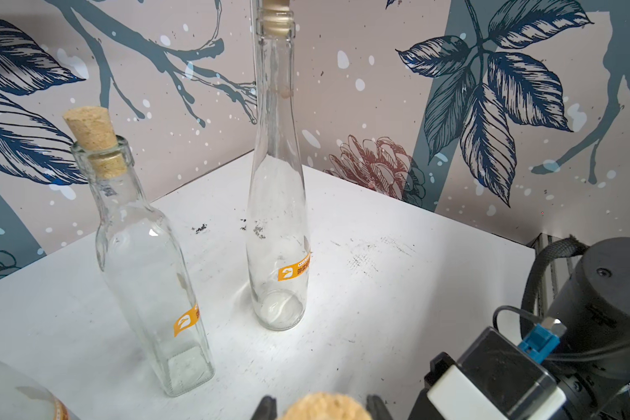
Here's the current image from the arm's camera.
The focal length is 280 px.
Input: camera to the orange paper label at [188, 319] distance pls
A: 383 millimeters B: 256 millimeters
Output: B: 256 millimeters
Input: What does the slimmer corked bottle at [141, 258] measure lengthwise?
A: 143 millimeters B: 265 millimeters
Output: B: 265 millimeters
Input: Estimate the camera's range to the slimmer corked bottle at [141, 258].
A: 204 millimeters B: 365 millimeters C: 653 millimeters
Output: A: 204 millimeters
